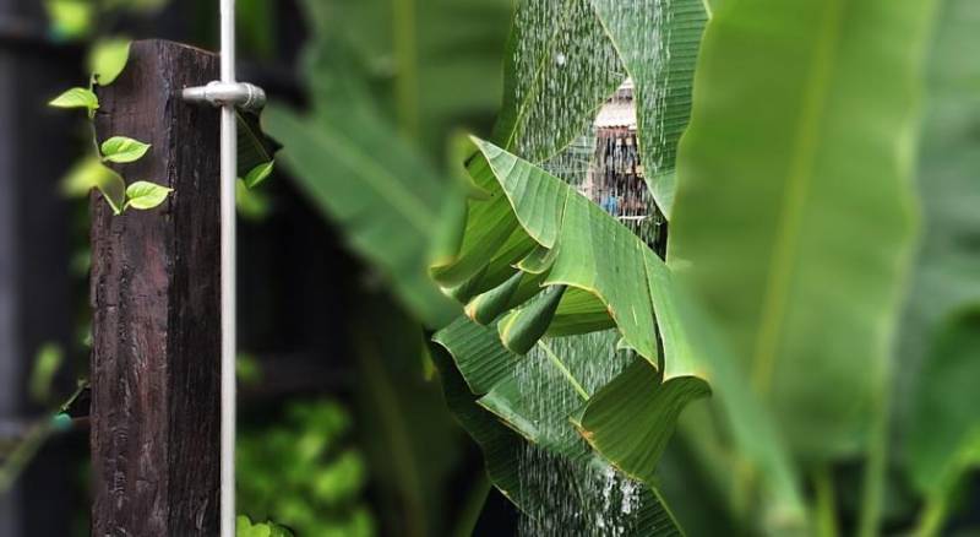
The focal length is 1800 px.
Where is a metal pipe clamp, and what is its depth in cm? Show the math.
Location: (228, 95)
Edge pixels: (183, 92), (265, 97)
Size in the image = √((265 − 183)² + (97 − 92)²) = 82 px
Actual size ≈ 12.2 cm
Depth = focal length × actual size / size in the image = 1800 × 12.2 / 82 = 267.8 cm
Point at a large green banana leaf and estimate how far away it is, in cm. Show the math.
Location: (621, 302)
Edge pixels: (471, 166), (787, 526)
Size in the image = √((787 − 471)² + (526 − 166)²) = 479 px
Actual size ≈ 68.6 cm
Depth = focal length × actual size / size in the image = 1800 × 68.6 / 479 = 257.8 cm
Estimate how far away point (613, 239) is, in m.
2.552
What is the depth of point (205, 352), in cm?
270.5
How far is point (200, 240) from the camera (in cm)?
270.0
